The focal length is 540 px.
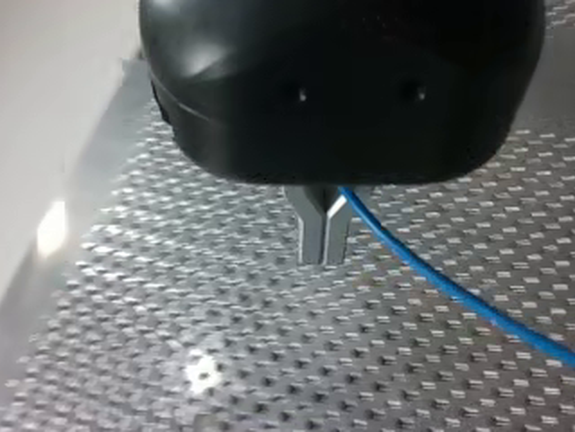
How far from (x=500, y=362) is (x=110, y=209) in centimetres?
35.5

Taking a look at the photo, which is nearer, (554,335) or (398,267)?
(554,335)

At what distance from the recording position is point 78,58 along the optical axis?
0.63 meters

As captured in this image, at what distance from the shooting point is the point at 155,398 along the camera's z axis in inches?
16.29

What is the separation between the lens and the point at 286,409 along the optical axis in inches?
15.60

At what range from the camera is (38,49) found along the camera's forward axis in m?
0.64

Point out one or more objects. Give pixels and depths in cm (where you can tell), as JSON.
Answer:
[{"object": "perforated table", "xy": [202, 371], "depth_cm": 41.9}, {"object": "blue cable", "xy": [468, 301]}]

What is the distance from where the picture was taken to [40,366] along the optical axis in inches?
17.33

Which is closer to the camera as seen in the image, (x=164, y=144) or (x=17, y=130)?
(x=164, y=144)

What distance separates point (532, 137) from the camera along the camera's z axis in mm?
481

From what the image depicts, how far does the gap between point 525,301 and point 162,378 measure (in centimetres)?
28.2

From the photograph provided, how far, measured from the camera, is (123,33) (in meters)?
0.63

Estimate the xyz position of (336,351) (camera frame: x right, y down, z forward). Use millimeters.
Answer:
(37, 103, 412)

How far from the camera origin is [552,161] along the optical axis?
467mm

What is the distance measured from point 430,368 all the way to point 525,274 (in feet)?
0.35

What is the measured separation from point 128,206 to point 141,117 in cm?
10.5

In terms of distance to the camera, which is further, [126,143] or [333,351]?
[126,143]

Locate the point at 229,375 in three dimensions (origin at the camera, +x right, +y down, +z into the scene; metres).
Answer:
(-0.045, 0.122, 0.414)
